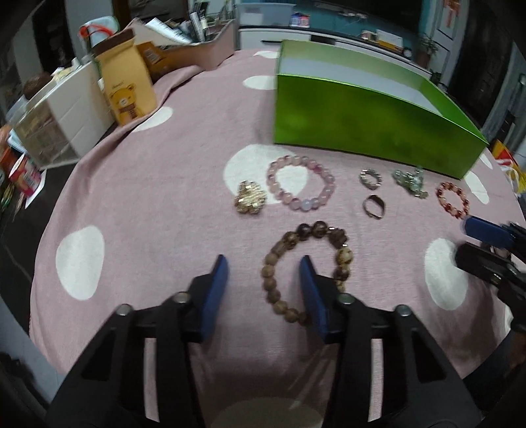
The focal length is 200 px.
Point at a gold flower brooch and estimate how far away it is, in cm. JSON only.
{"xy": [250, 198], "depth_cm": 14.3}
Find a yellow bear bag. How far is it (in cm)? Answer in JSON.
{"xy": [126, 89], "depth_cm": 18.8}
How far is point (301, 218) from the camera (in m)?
0.148
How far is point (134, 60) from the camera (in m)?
0.173
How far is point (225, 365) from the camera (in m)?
0.092
